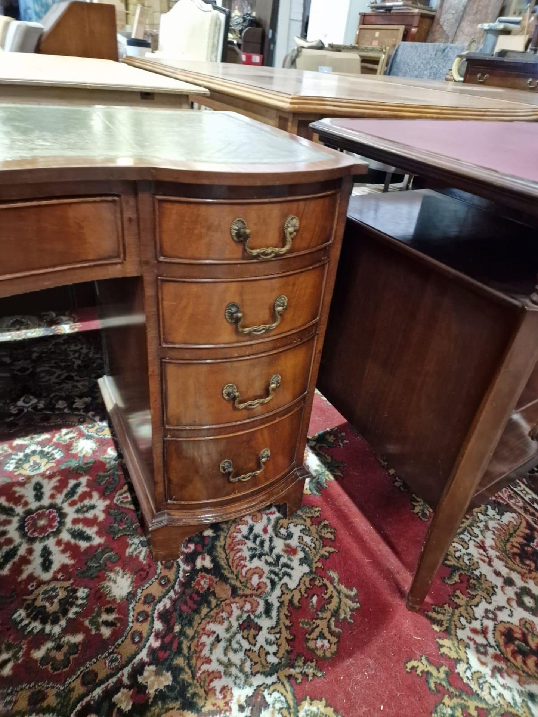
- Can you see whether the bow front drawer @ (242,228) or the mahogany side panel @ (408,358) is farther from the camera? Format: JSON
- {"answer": "mahogany side panel"}
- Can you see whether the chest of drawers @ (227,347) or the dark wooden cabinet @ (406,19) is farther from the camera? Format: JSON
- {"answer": "dark wooden cabinet"}
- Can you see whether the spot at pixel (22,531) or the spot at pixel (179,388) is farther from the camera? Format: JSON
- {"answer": "spot at pixel (22,531)"}
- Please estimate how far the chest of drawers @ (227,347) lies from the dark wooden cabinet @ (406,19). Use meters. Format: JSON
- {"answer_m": 4.387}
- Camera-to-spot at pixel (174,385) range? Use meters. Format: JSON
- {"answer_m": 1.000}
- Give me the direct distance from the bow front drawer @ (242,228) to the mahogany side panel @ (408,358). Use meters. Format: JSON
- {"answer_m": 0.425}
